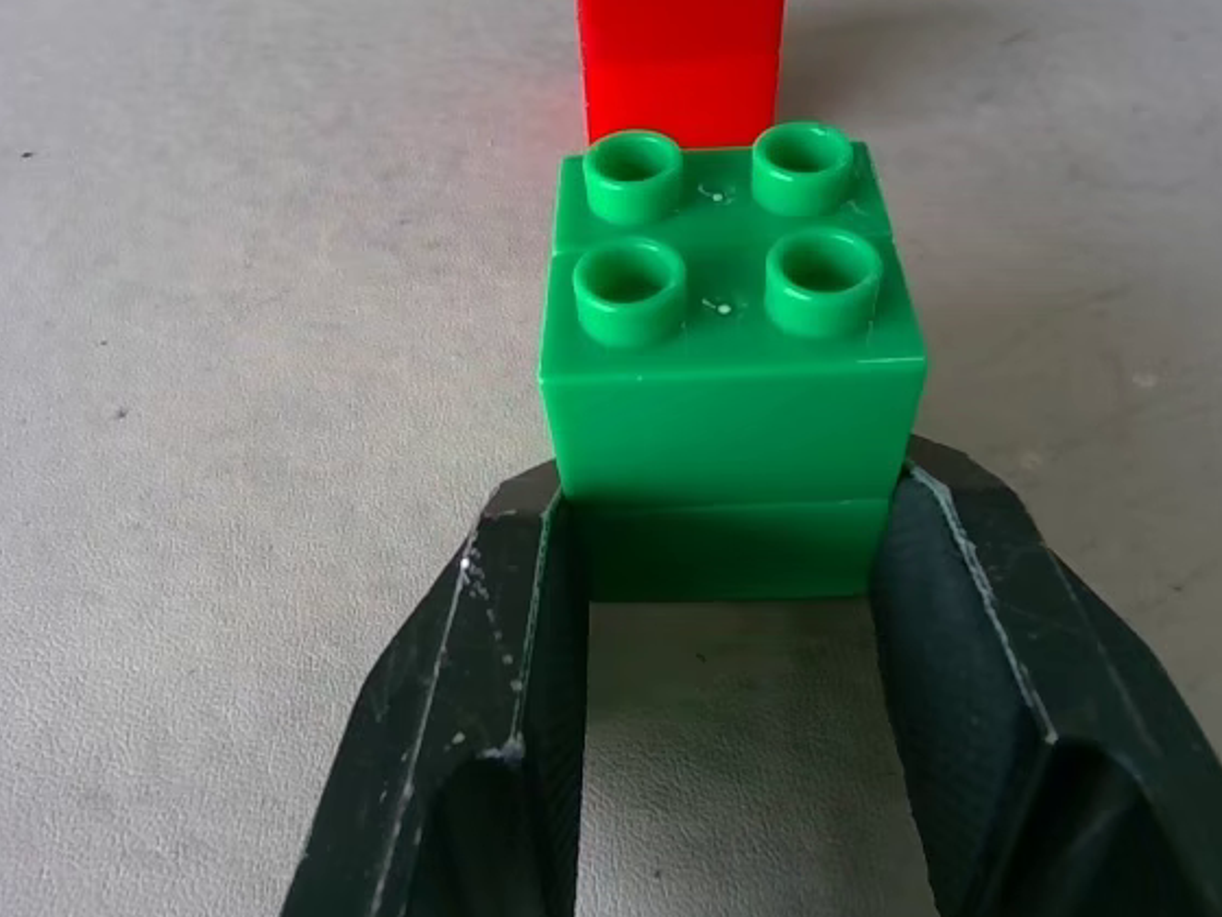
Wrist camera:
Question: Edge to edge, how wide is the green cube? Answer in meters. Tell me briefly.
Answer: 0.033 m, roughly.

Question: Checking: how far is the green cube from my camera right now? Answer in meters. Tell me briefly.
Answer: 0.074 m.

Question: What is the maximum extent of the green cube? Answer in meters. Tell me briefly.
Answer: About 0.048 m, I think.

